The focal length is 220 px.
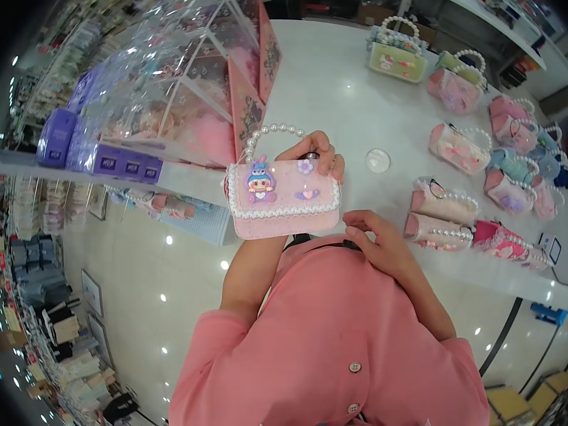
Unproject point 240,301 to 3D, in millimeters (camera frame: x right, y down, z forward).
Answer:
(-76, 148, 342)

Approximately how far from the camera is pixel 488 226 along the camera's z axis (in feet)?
1.122

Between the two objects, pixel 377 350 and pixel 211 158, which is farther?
pixel 211 158

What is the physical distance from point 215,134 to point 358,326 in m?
0.400

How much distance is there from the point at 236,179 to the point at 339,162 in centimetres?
13.7

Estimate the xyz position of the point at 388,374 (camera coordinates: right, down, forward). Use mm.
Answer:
(98, 153, 146)

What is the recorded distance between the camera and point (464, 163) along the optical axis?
388 mm

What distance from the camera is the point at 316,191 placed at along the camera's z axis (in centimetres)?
28.1

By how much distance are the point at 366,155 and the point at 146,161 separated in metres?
0.617

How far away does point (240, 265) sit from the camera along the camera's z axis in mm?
363

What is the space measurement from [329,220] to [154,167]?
0.577 meters

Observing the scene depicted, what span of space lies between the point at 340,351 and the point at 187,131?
0.381 metres

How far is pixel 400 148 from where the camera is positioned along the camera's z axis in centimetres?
48.1

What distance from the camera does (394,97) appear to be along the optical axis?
481mm

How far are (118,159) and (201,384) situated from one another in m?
0.524

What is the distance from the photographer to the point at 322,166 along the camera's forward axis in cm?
27.7

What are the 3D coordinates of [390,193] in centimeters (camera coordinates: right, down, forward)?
(26.0, -5.1, 48.5)

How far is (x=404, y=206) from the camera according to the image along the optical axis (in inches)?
18.68

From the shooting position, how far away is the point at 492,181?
396 millimetres
